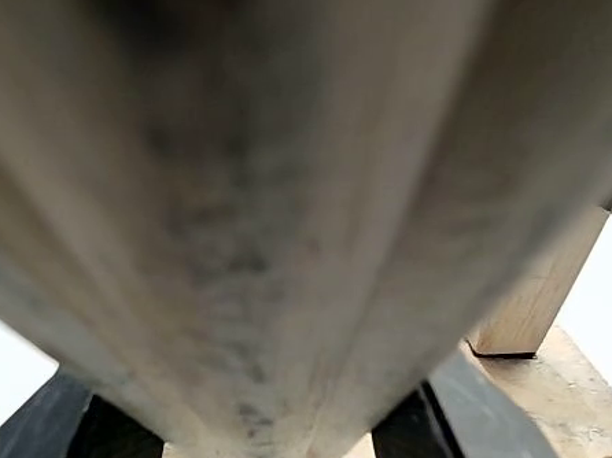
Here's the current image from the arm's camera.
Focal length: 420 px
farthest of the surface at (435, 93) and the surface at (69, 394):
the surface at (69, 394)
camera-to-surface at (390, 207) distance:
0.041 metres
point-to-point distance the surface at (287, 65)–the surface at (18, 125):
0.022 metres
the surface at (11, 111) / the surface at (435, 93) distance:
0.034 metres
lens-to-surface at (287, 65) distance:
0.033 metres
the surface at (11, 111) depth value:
0.033 metres
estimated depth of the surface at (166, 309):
0.046 metres
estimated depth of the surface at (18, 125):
0.034 metres
